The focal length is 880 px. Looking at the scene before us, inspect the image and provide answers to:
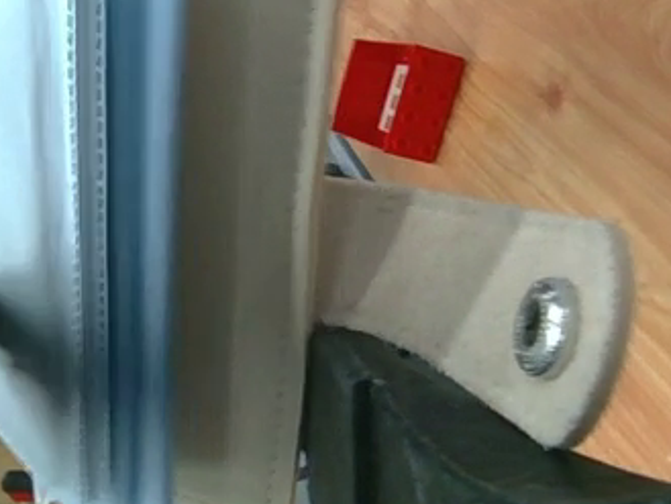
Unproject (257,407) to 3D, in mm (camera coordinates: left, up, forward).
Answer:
(12, -22, 128)

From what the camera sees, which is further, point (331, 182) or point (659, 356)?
point (659, 356)

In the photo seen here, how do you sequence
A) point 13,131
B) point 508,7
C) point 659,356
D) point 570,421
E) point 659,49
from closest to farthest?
point 570,421
point 13,131
point 659,356
point 659,49
point 508,7

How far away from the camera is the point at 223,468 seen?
133 mm

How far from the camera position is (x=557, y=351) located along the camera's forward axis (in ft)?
0.31

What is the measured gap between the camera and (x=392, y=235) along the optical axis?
11.9cm

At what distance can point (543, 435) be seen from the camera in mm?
93

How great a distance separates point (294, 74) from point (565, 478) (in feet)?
0.18

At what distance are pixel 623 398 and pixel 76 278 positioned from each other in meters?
0.29

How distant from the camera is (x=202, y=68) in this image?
0.11m

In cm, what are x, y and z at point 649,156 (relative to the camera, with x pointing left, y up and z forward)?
(-12.2, 3.9, 37.5)

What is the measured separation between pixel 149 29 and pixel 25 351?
0.06 meters

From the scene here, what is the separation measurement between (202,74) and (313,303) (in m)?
0.04

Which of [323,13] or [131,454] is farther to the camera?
[131,454]

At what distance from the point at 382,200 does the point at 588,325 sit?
0.115 feet

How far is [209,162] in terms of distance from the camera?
0.11m

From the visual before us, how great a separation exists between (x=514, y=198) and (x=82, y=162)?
0.36 metres

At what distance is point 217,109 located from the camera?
0.11m

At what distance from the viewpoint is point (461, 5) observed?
21.12 inches

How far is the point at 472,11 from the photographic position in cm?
52.5

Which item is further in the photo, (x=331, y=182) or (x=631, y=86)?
(x=631, y=86)

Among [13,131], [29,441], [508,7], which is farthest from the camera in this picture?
[508,7]

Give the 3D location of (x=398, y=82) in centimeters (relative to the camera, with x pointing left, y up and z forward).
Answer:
(-3.5, 10.1, 53.1)
